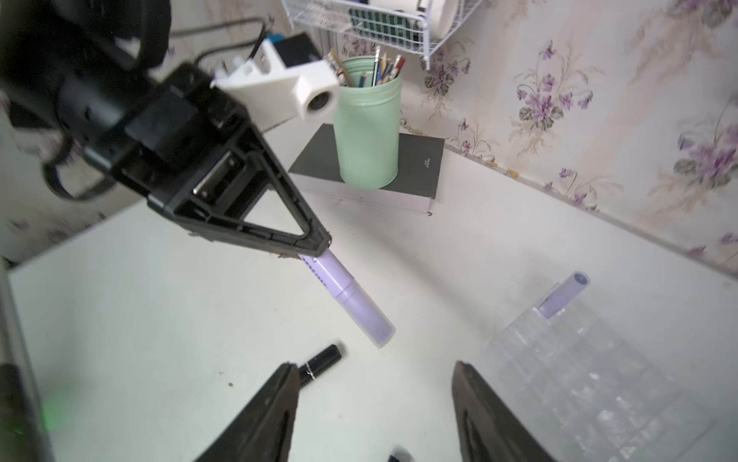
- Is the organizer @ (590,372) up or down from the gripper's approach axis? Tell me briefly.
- The gripper should go down.
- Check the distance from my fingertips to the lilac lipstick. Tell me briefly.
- 6.3 cm in a straight line.
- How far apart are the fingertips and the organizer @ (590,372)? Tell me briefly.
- 35.1 cm, roughly.
